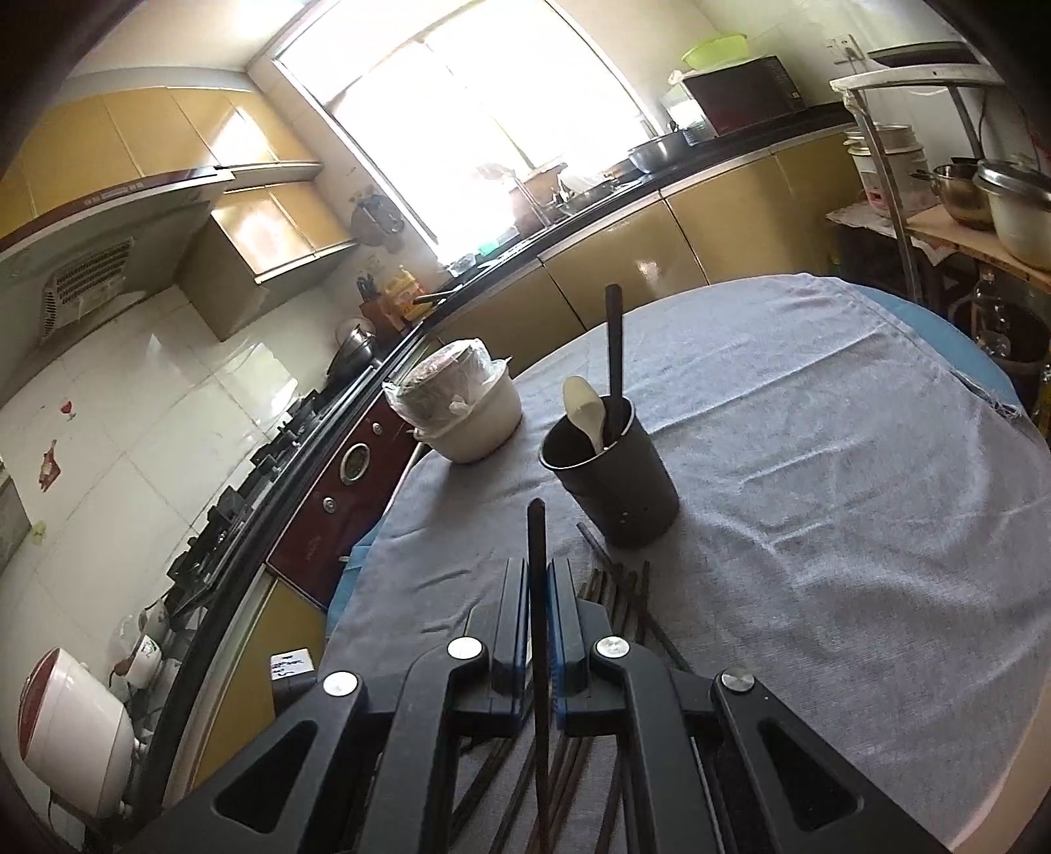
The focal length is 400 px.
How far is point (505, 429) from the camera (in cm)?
60.1
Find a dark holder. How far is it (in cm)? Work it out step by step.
Pixel: (625, 491)
Endpoints: (573, 497), (657, 453)
Size in the image = √((657 − 573)² + (497 − 453)²) = 95 px
Real size ≈ 7.1 cm
Depth = focal length × real size / size in the image = 400 × 7.1 / 95 = 29.9 cm
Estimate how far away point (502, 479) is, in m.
0.532
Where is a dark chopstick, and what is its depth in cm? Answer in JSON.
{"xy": [669, 648], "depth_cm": 23.7}
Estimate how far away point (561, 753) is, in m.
0.219
